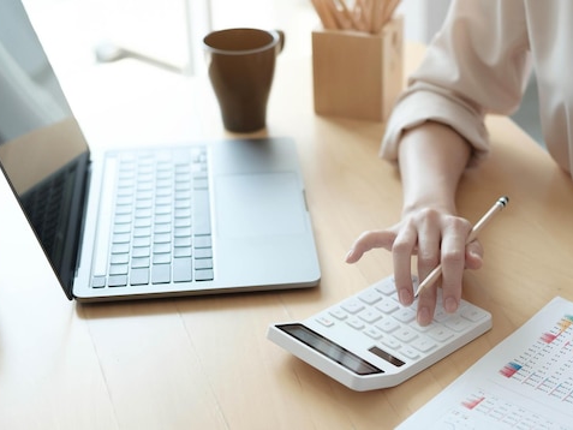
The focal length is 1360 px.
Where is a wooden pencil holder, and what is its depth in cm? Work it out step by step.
Location: (357, 72)
Edges: (318, 113), (401, 18)
Apparent size = √((401 - 318)² + (113 - 18)²) = 126 px
True size ≈ 13.7 cm
Depth = focal length · true size / apparent size = 1360 · 13.7 / 126 = 147.9 cm
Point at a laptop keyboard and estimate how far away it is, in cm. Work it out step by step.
Location: (159, 221)
Edges: (139, 285), (180, 149)
Apparent size = √((180 - 139)² + (285 - 149)²) = 142 px
True size ≈ 13.1 cm
Depth = focal length · true size / apparent size = 1360 · 13.1 / 142 = 125.5 cm
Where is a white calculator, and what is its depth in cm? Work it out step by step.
Location: (377, 336)
Edges: (269, 339), (490, 327)
Apparent size = √((490 - 269)² + (339 - 327)²) = 221 px
True size ≈ 17.9 cm
Depth = focal length · true size / apparent size = 1360 · 17.9 / 221 = 110.2 cm
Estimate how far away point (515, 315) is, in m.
1.149
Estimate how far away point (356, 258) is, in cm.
117.9
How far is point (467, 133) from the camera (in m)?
1.356
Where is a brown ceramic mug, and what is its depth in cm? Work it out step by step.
Location: (243, 73)
Edges: (242, 132), (244, 29)
Apparent size = √((244 - 242)² + (132 - 29)²) = 103 px
True size ≈ 10.8 cm
Depth = focal length · true size / apparent size = 1360 · 10.8 / 103 = 142.6 cm
